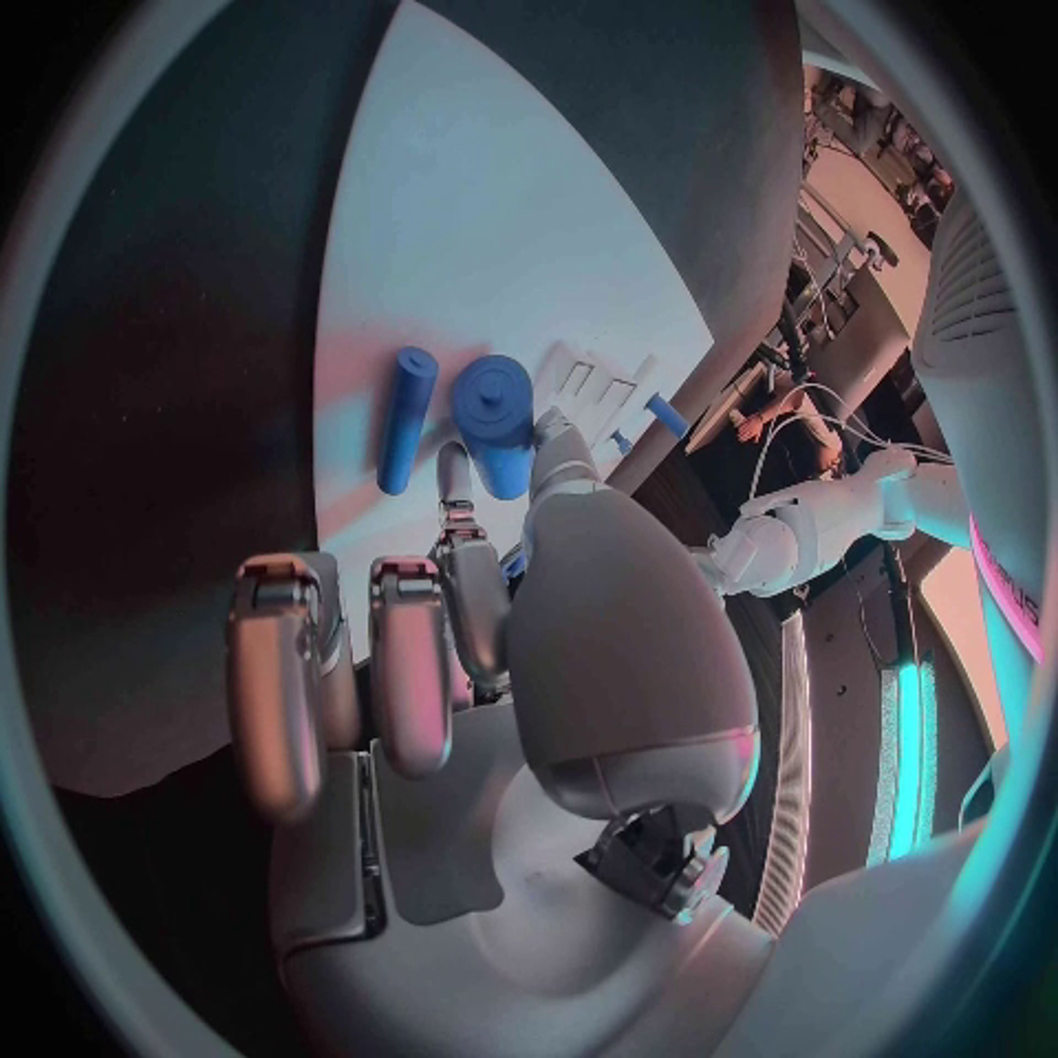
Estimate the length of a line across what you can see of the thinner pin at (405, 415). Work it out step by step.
Actual size ≈ 4.9 cm
Edge pixels: (388, 494), (420, 348)
Apparent size = √((420 - 388)² + (494 - 348)²) = 149 px
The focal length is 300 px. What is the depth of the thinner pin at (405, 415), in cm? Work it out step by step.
Depth = focal length · actual size / apparent size = 300 · 4.9 / 149 = 9.9 cm
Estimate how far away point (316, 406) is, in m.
0.079
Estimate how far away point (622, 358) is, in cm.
18.2
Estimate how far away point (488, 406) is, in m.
0.110
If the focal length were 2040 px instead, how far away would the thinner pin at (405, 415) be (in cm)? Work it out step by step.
Depth = focal length · actual size / apparent size = 2040 · 4.9 / 149 = 67.1 cm
